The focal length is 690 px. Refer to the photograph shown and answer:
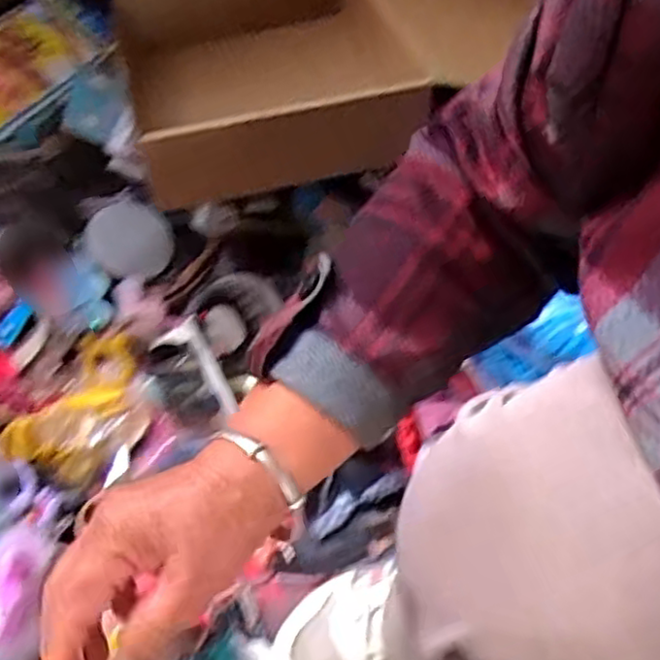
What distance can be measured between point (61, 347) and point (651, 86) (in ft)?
2.037

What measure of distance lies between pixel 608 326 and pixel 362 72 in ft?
2.752

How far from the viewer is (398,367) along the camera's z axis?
1.081ft

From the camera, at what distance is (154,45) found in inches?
33.76

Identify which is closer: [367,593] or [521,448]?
[521,448]

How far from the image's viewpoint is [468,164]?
0.340m

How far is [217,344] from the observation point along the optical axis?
2.348ft

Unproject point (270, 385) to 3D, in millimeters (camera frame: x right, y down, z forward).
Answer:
(-29, 27, 328)

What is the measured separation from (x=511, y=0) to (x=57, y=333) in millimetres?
765

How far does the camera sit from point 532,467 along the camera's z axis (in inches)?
9.22

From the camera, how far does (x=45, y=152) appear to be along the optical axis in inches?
31.17

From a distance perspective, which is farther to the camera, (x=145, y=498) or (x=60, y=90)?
(x=60, y=90)

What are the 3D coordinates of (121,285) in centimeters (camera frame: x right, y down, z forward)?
(-21.7, -4.6, 70.1)

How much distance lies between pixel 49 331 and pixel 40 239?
162 mm

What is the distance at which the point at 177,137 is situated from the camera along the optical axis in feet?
1.954

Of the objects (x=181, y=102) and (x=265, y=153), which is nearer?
(x=265, y=153)

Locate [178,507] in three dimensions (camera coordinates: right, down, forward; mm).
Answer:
(-65, 76, 286)

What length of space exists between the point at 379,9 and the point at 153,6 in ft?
0.958

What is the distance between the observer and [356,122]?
63.9 centimetres

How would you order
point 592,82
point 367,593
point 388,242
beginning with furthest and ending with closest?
point 367,593
point 388,242
point 592,82

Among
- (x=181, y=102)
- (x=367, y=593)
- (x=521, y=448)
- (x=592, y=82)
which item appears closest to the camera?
(x=592, y=82)

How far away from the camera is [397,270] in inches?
13.29

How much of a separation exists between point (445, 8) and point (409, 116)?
15.79 inches
